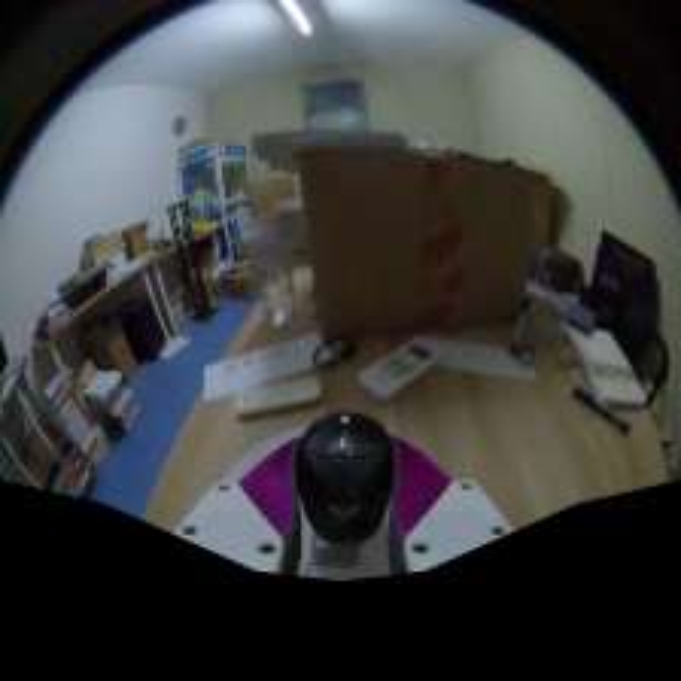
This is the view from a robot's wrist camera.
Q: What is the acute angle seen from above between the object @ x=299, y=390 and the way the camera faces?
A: ~79°
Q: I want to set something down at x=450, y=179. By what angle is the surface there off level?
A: ~88°
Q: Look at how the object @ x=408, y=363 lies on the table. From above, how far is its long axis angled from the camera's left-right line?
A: ~40°
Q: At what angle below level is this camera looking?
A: ~33°
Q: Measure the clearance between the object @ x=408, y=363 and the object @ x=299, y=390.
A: ~5.4 cm
